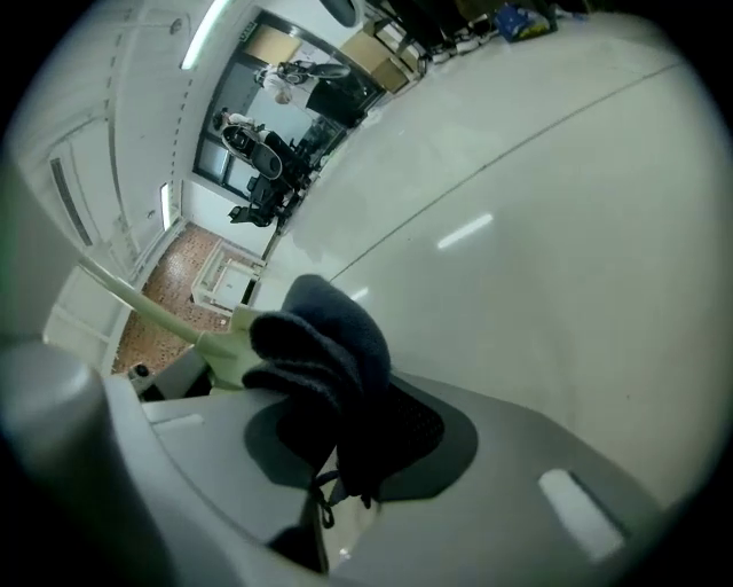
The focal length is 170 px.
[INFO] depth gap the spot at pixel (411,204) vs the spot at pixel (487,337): 4 inches.
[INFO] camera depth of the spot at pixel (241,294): 131 inches.
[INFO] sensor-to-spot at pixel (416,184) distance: 7 inches.
